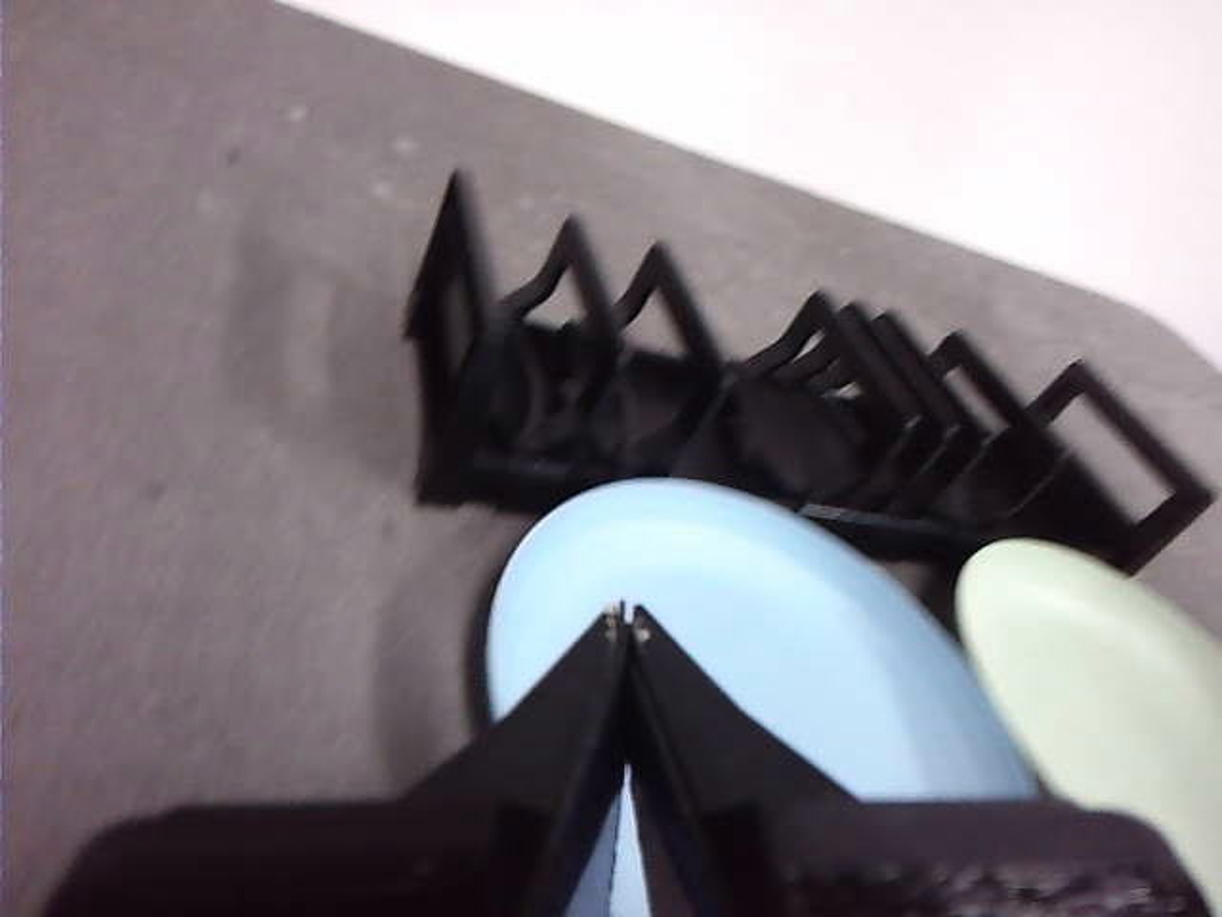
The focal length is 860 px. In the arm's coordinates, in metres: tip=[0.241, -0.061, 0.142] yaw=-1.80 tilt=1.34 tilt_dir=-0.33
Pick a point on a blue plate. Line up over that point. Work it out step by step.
Blue plate: at (764, 631)
Spot straight below the gripper: below the picture
Gap right in the picture ~ 0.113 m
Gap up in the picture ~ 0.151 m
Picture right, in the arm's axes = (cos(yaw), sin(yaw)) = (cos(-1.80), sin(-1.80)) = (-0.227, -0.974)
Picture up, in the arm's axes = (-sin(yaw), cos(yaw)) = (0.974, -0.227)
Move = gap right * picture right + gap up * picture up = 0.113 * (-0.227, -0.974) + 0.151 * (0.974, -0.227) = (0.121, -0.144) m
Goal = tip + move = (0.241, -0.061) + (0.121, -0.144) = (0.362, -0.205) m
Length of the move = sqrt(0.121**2 + (-0.144)**2) = 0.188 m
Lined up to begin with (within 0.02 m)? 0.188 >= 0.02, so no
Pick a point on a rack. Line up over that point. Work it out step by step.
Rack: at (802, 409)
Spot straight below the gripper: below the picture
Gap right in the picture ~ 0.135 m
Gap up in the picture ~ 0.282 m
Picture right, in the arm's axes = (cos(yaw), sin(yaw)) = (cos(-1.80), sin(-1.80)) = (-0.227, -0.974)
Picture up, in the arm's axes = (-sin(yaw), cos(yaw)) = (0.974, -0.227)
Move = gap right * picture right + gap up * picture up = 0.135 * (-0.227, -0.974) + 0.282 * (0.974, -0.227) = (0.244, -0.196) m
Goal = tip + move = (0.241, -0.061) + (0.244, -0.196) = (0.485, -0.257) m
Length of the move = sqrt(0.244**2 + (-0.196)**2) = 0.313 m
Lined up to begin with (within 0.02 m)? 0.313 >= 0.02, so no
